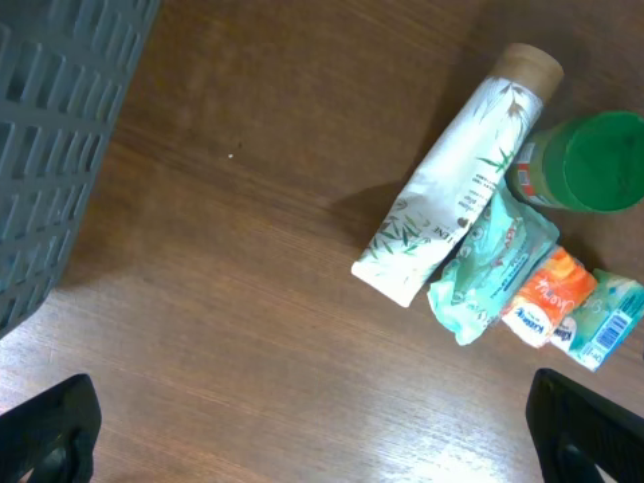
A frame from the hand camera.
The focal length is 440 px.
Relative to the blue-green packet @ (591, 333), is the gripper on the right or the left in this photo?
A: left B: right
A
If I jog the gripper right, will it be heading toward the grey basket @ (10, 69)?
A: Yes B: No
B
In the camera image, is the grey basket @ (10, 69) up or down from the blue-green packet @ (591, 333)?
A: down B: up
B
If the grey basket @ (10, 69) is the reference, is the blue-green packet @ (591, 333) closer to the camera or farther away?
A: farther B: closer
A
